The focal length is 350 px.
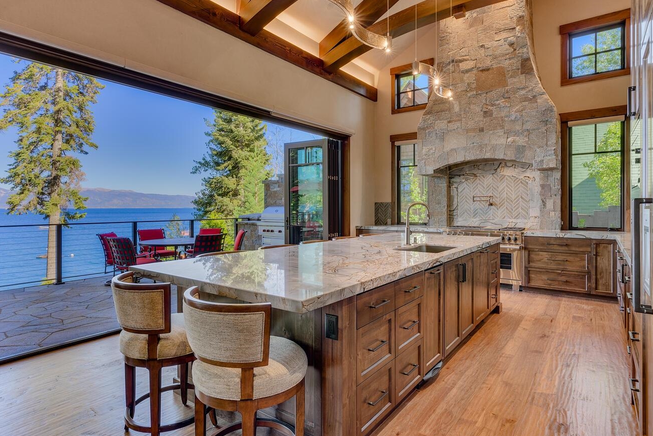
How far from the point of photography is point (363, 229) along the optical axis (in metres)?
6.43

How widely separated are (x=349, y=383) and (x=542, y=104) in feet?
16.3

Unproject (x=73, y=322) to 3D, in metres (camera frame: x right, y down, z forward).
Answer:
(-2.70, 1.11, 3.80)

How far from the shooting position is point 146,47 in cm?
326

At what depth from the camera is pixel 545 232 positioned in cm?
495

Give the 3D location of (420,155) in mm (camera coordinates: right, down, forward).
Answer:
(1591, -1058, 5980)

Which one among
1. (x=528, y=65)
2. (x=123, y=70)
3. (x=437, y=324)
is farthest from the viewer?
(x=528, y=65)

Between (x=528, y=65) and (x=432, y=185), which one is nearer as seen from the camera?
(x=528, y=65)

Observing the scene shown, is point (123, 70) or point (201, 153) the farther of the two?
point (201, 153)

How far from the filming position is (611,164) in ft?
16.4

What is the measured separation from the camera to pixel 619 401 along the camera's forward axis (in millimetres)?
2228

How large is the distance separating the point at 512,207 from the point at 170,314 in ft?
17.8

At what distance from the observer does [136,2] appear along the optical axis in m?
3.17

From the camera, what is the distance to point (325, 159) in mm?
5733

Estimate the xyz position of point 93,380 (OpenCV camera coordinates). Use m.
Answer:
(-1.63, 1.14, 2.50)

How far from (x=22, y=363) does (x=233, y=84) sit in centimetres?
323

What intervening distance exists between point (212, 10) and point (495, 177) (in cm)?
476

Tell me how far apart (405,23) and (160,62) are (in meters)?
3.32

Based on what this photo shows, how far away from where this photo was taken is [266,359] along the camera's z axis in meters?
1.32

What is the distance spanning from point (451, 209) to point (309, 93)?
10.3 feet

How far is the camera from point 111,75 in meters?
3.10

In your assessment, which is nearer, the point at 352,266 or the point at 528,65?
the point at 352,266

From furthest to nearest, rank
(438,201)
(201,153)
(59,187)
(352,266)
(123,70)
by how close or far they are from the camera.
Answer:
(201,153)
(59,187)
(438,201)
(123,70)
(352,266)
